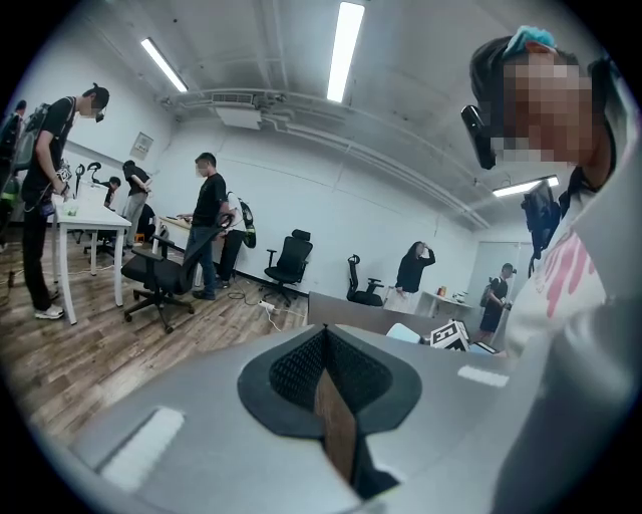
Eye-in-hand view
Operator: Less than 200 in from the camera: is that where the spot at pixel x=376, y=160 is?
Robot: yep
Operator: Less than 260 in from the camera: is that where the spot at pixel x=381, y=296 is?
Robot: yep
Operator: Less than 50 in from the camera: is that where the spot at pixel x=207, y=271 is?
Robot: nope
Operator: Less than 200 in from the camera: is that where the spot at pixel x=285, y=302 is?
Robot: yep
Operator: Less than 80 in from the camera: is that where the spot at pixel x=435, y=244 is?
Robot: nope
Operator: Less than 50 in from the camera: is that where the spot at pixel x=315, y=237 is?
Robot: nope
